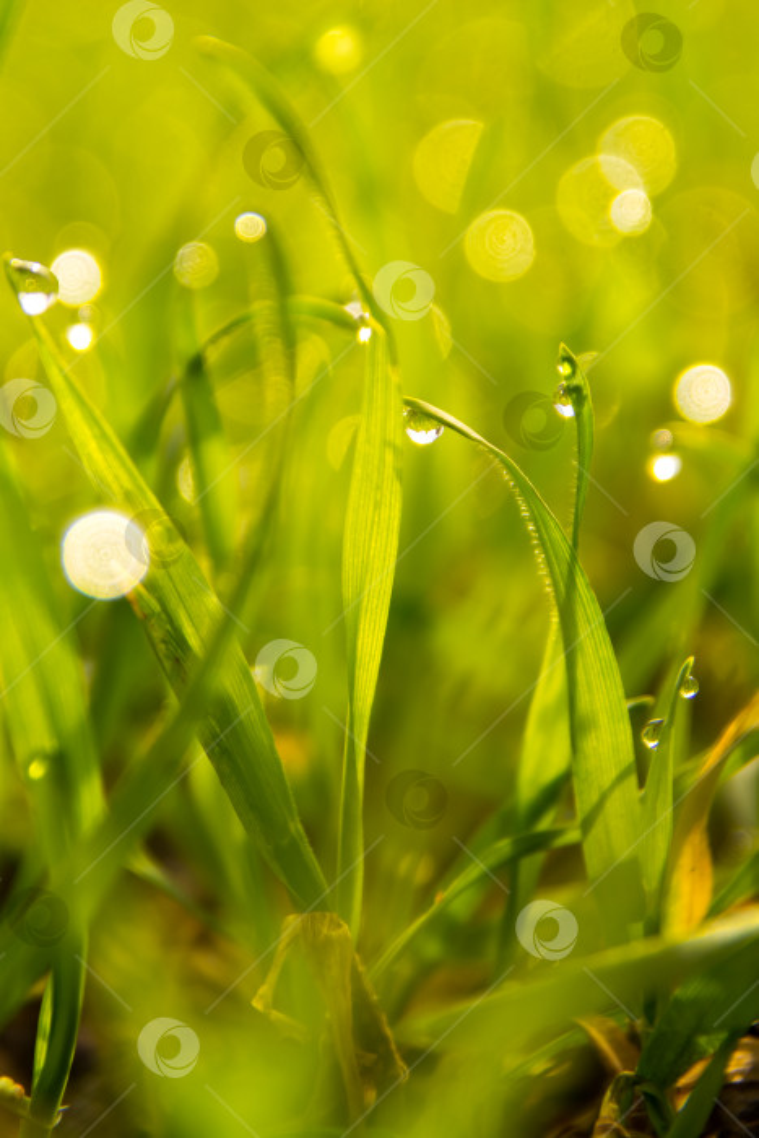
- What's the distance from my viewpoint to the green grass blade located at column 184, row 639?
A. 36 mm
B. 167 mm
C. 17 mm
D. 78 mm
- B.
